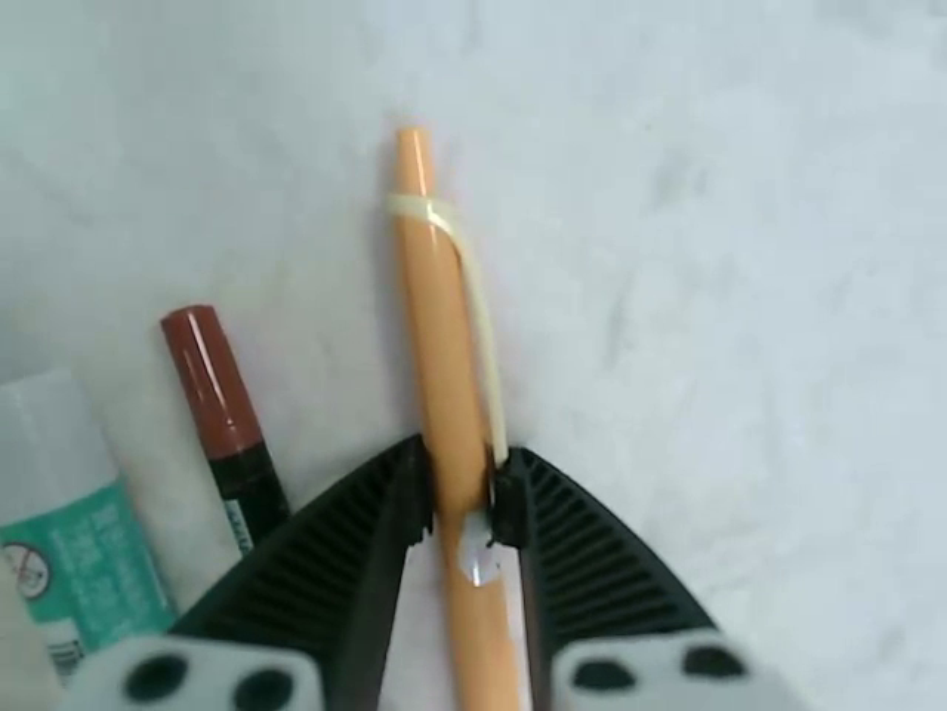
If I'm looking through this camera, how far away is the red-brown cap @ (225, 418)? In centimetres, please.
approximately 11.5 cm

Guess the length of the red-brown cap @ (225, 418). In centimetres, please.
approximately 2.6 cm

